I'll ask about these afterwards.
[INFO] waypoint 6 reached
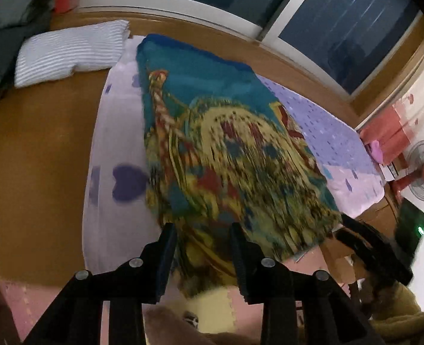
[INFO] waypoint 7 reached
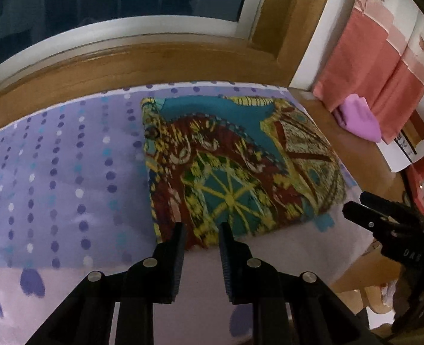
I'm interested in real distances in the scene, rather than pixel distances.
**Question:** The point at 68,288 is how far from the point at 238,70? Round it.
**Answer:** 47 centimetres

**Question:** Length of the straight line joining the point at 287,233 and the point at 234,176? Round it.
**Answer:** 10 centimetres

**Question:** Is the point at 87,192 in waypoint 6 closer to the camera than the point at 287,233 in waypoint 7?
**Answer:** yep

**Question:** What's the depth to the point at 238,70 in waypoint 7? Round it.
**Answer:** 36 centimetres

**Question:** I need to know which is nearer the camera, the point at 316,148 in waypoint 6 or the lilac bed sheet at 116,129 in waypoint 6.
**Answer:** the lilac bed sheet at 116,129 in waypoint 6

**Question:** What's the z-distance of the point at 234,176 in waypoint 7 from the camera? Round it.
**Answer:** 19 centimetres

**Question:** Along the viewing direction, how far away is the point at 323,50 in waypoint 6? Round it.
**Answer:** 50 centimetres

